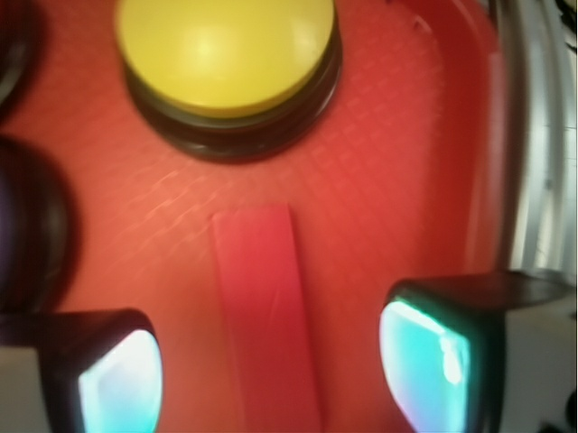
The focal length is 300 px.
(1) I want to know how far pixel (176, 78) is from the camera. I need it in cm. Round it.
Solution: ~9cm.
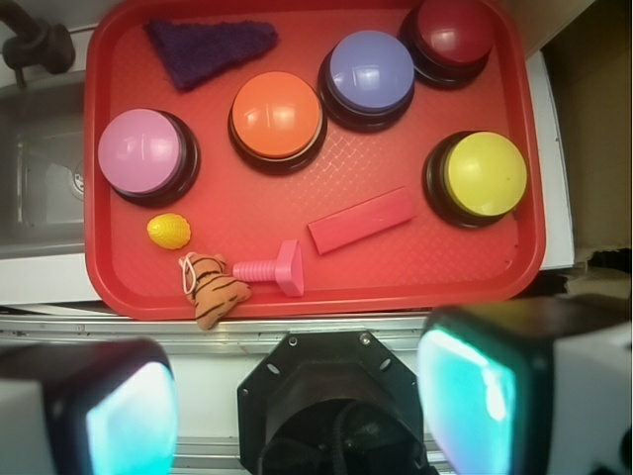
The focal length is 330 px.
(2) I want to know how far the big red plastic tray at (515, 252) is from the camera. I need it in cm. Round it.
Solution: ~30cm.
